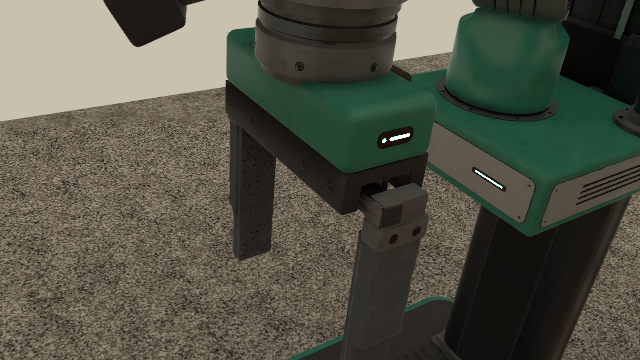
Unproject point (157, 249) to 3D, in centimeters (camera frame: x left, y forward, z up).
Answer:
(51.6, 190.6, -22.1)

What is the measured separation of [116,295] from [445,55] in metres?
2.745

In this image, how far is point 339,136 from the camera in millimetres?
239

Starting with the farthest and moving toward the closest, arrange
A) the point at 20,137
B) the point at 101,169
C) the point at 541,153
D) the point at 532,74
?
1. the point at 20,137
2. the point at 101,169
3. the point at 532,74
4. the point at 541,153

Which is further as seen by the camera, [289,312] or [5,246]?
[5,246]

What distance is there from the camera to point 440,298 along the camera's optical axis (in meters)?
1.455

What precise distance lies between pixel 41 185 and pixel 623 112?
1.951m

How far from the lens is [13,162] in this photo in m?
2.261

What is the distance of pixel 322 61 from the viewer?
0.808 feet

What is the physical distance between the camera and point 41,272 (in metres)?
1.766

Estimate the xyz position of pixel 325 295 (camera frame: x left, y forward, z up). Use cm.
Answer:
(-1.6, 179.8, -34.6)

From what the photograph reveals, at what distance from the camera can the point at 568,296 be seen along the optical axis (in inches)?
40.46

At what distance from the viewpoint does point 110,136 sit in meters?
2.503

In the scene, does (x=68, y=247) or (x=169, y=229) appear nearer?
(x=68, y=247)

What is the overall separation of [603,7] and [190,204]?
1584 millimetres

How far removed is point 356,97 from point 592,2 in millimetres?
757

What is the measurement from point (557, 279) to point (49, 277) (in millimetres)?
1405

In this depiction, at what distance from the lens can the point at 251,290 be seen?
1.786m

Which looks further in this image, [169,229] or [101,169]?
[101,169]

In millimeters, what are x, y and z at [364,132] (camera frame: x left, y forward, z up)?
(-18, 236, 19)

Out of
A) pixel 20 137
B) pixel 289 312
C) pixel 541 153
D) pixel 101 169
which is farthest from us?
pixel 20 137

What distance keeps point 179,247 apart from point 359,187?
175.1 cm

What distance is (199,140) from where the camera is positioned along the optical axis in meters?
2.546
